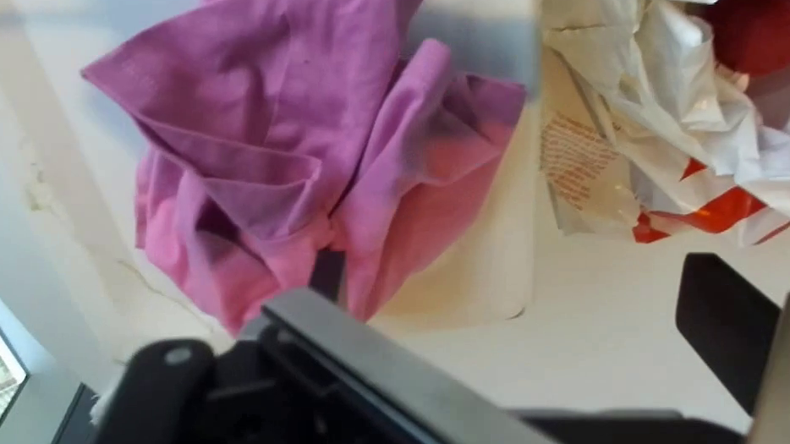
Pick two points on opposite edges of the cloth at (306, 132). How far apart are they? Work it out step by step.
Actual size ~ 15.3 cm
Edges: (198, 7), (422, 266)
Apparent size = sqrt((422 - 198)**2 + (266 - 7)**2) = 342 px
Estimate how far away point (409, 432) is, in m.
0.08
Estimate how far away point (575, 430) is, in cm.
8.6
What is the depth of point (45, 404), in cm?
161.0
